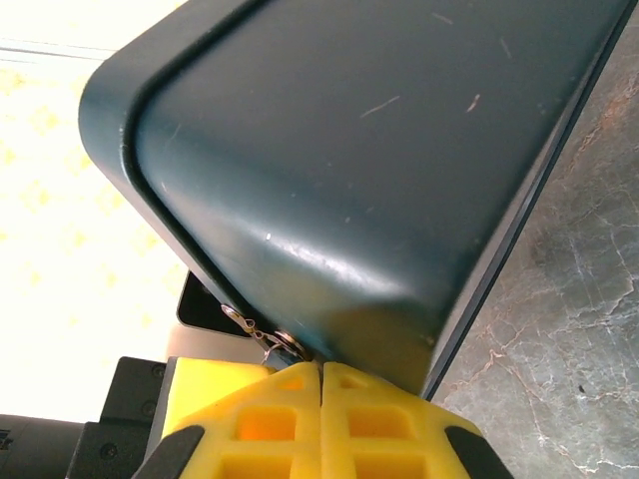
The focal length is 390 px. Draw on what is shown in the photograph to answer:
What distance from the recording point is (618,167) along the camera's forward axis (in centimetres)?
16.4

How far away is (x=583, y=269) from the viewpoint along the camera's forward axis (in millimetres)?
180

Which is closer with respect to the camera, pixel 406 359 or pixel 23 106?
pixel 406 359

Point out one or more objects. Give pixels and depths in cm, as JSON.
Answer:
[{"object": "key", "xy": [272, 346], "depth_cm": 11.4}]

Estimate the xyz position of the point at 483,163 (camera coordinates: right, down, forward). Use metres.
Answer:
(0.025, -0.011, 0.061)

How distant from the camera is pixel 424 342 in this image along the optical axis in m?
0.061

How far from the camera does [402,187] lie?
0.061 metres

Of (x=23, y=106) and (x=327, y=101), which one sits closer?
(x=327, y=101)

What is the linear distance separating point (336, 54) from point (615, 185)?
0.502ft

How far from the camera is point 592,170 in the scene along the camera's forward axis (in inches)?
6.94

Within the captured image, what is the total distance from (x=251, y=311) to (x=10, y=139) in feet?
2.674

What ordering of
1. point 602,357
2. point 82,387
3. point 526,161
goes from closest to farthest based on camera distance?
point 526,161 → point 602,357 → point 82,387

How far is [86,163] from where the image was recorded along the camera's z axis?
2.319 feet

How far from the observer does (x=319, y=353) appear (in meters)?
0.099

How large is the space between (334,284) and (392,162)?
2.2 centimetres

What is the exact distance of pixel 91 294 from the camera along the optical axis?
0.672 meters

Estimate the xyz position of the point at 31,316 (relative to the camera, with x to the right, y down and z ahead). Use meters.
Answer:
(-0.492, 0.136, 0.650)

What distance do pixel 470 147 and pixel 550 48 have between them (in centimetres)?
2.6
